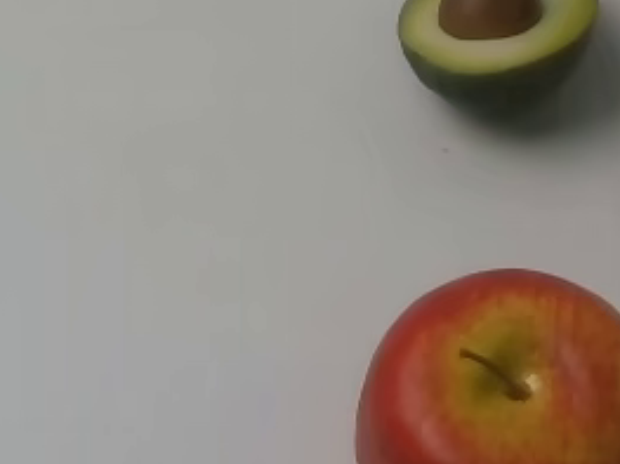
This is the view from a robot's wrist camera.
Operator: Where along the depth axis is the halved avocado seen at (500, 17), counting from the camera (inches)? Number only.
Robot: 18.7
Operator: The spot at (31, 111) is how far from the camera (inches)? Number only.
Robot: 19.3
Operator: Give me the range from the camera to the red apple seen at (508, 427). Report lengths in inches. Number only.
Robot: 13.9
Operator: How far away does the spot at (583, 71) sit from the point where this was shot (inches)? Number only.
Robot: 20.4
